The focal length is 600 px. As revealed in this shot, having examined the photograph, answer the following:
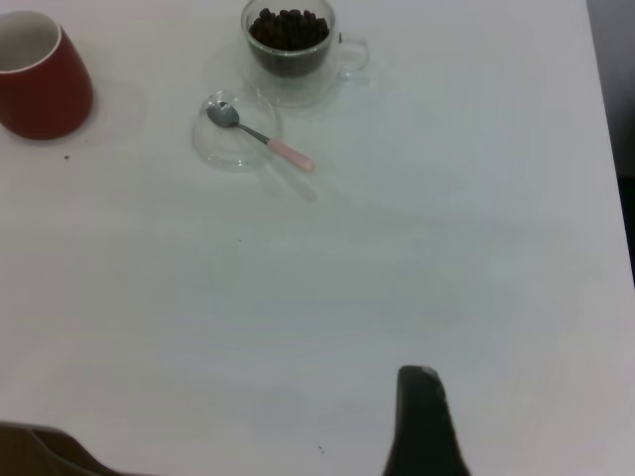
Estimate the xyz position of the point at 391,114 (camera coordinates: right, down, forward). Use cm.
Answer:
(7.6, -12.5, 58.4)

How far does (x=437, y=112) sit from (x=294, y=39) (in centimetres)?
15.3

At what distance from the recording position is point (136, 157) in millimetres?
549

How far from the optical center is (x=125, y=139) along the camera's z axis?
0.557 metres

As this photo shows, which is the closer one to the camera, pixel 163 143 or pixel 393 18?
pixel 163 143

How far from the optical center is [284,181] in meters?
0.544

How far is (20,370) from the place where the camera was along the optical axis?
457mm

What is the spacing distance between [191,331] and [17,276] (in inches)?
5.92

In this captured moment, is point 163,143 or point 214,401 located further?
point 163,143

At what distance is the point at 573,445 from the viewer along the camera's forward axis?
444mm

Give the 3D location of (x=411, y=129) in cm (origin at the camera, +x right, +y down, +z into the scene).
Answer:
(9.4, -10.9, 57.6)

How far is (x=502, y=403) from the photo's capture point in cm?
45.7

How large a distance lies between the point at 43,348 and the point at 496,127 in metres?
0.442

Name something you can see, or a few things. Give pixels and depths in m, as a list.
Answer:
- red cup [40, 83]: 0.517 m
- spoon [260, 137]: 0.563 m

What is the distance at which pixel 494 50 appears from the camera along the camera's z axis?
0.627 m

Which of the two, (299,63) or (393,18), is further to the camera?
(393,18)

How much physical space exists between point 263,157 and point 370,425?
25.6 centimetres

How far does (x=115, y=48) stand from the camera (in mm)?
608
